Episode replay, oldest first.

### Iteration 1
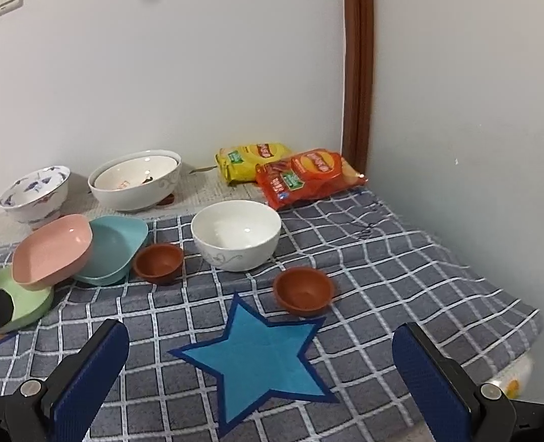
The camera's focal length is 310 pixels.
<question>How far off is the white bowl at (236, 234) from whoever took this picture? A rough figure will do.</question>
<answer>459 mm</answer>
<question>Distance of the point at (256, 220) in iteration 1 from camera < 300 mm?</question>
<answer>No</answer>

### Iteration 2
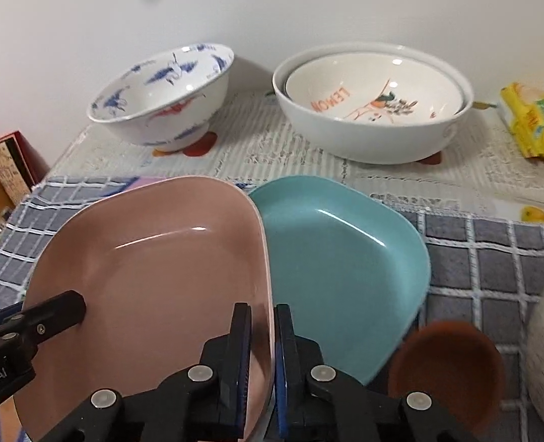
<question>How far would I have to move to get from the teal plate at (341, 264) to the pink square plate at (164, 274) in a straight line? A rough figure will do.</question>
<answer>121 mm</answer>
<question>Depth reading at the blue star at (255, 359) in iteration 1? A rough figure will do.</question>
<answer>303 mm</answer>
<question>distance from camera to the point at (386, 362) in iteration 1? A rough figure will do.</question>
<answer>290 mm</answer>
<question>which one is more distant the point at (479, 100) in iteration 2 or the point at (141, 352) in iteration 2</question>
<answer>The point at (479, 100) in iteration 2</answer>
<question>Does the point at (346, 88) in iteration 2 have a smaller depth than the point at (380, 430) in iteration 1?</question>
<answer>No</answer>
